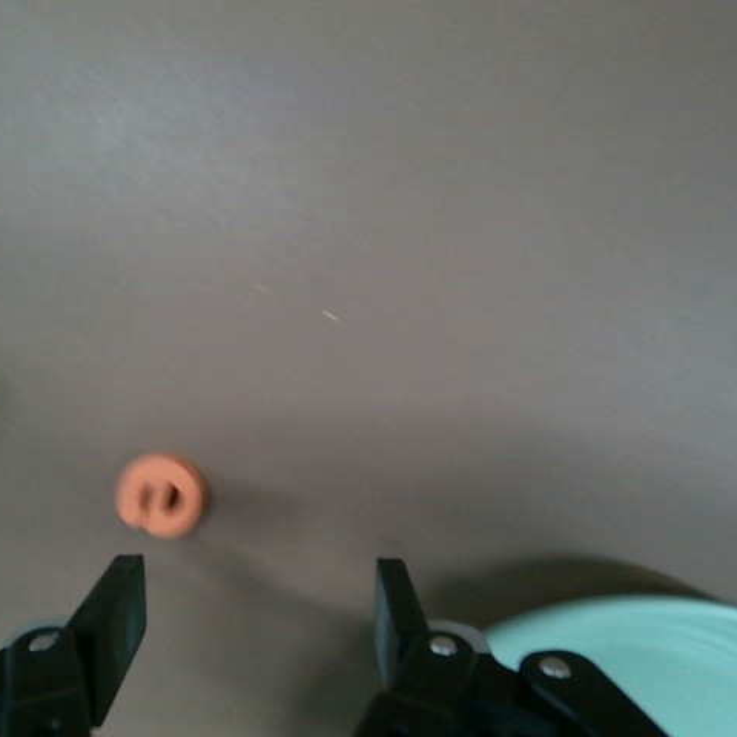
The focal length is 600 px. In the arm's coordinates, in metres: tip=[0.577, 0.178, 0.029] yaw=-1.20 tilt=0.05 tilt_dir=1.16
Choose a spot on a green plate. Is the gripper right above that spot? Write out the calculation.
Green plate: at (702, 664)
Where the gripper would land: (272, 543)
Gap right in the image ≈ 0.137 m
Gap up in the image ≈ -0.036 m
Image right, in the arm's axes = (cos(yaw), sin(yaw)) = (cos(-1.20), sin(-1.20)) = (0.362, -0.932)
Image up, in the arm's axes = (-sin(yaw), cos(yaw)) = (0.932, 0.362)
Move = gap right × image right + gap up × image up = 0.137 × (0.362, -0.932) + (-0.036) × (0.932, 0.362) = (0.016, -0.141) m
Goal = tip + move = (0.577, 0.178) + (0.016, -0.141) = (0.593, 0.037) m
Distance to move = √(0.016² + (-0.141)²) = 0.142 m
Lined up (within 0.02 m)? 0.142 ≥ 0.02, so no
